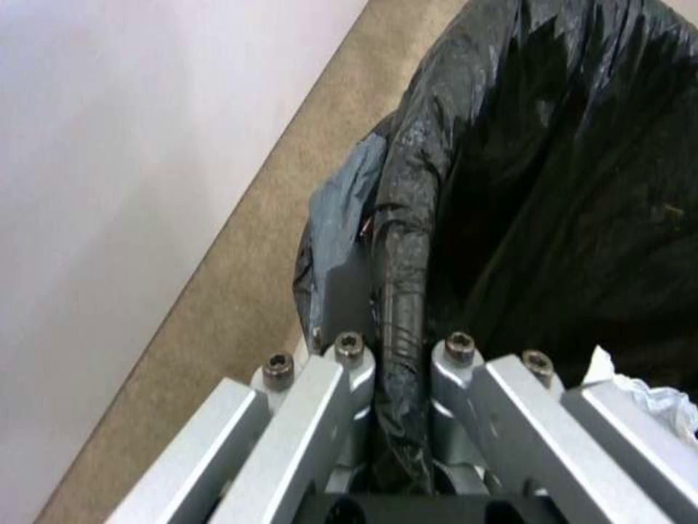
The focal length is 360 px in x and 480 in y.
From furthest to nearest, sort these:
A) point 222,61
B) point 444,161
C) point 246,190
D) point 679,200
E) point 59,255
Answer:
1. point 246,190
2. point 222,61
3. point 59,255
4. point 679,200
5. point 444,161

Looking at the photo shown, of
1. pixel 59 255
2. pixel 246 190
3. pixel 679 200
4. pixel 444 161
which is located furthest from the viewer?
pixel 246 190

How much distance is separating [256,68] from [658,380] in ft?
1.57

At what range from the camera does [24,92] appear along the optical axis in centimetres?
21.3

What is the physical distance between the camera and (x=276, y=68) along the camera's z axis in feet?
1.77

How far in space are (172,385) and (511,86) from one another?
429 mm

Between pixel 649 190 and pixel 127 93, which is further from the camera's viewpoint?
pixel 127 93

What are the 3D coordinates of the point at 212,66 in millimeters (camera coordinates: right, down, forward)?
(-147, -158, 386)

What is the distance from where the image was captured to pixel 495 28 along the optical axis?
12.8 centimetres

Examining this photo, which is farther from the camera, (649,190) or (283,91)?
(283,91)

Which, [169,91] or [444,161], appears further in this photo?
[169,91]

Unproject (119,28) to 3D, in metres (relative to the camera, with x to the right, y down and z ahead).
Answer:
(-0.168, -0.129, 0.261)

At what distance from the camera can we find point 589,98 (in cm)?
15.5

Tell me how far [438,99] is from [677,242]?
156mm

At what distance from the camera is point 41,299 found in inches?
11.16

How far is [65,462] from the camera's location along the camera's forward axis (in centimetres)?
36.6

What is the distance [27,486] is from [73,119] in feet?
0.90

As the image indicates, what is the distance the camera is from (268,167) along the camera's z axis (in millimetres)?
609

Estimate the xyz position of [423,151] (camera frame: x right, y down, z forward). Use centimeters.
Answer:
(2.4, -2.6, 11.4)

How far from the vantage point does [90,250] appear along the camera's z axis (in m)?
0.31

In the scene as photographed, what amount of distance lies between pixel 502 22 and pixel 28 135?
10.82 inches

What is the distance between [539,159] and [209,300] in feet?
1.40

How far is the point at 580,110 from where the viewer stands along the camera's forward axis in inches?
6.21
